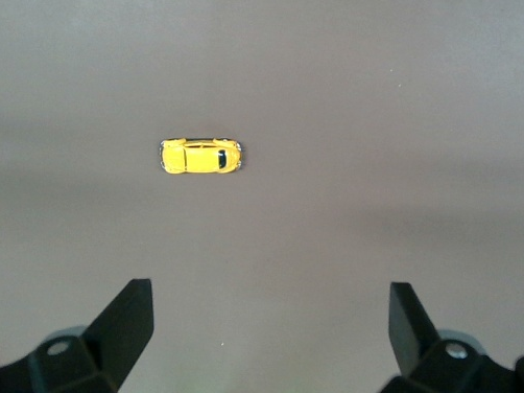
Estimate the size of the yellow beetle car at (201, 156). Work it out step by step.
Actual size ≈ 10.7 cm
Endpoints: (161, 156), (241, 156)
Size in the image = 241 - 161 = 80 px
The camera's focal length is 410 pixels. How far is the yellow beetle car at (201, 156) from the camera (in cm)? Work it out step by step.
Depth = focal length · actual size / size in the image = 410 · 10.7 / 80 = 54.8 cm
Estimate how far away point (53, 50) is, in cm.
53.3
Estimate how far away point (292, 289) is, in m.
0.603
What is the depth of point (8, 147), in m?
0.559
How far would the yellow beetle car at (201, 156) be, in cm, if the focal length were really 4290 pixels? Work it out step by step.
Depth = focal length · actual size / size in the image = 4290 · 10.7 / 80 = 573.8 cm
